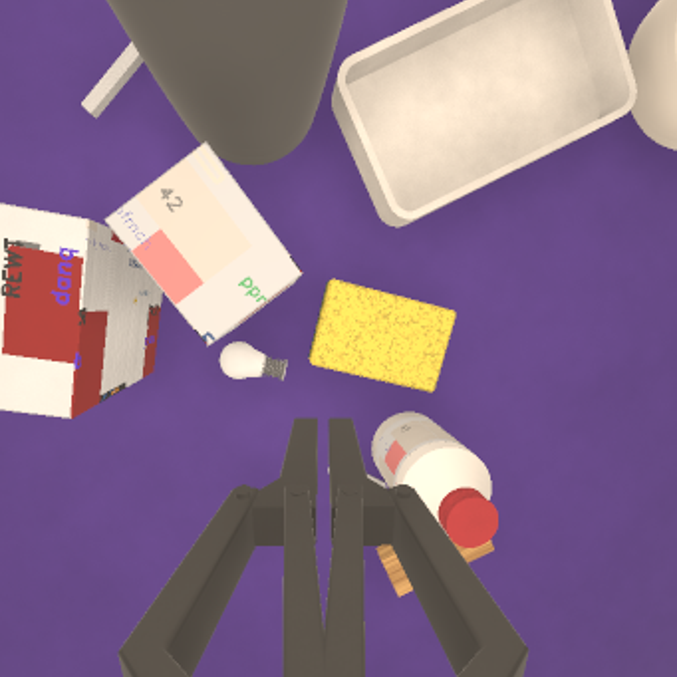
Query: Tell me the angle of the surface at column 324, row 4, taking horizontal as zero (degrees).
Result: 89
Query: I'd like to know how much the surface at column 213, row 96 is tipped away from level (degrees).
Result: 89
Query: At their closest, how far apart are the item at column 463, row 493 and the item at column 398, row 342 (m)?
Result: 0.022
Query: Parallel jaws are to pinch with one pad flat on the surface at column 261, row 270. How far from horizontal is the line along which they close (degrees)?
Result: 90
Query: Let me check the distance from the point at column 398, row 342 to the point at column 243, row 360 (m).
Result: 0.114
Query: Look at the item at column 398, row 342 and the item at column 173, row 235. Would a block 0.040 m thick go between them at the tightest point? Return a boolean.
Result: False
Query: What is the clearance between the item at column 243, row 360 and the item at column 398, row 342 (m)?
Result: 0.017
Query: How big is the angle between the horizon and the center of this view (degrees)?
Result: 81
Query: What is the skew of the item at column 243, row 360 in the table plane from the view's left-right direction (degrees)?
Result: 14
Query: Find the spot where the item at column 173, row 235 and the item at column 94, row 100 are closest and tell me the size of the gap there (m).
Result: 0.100
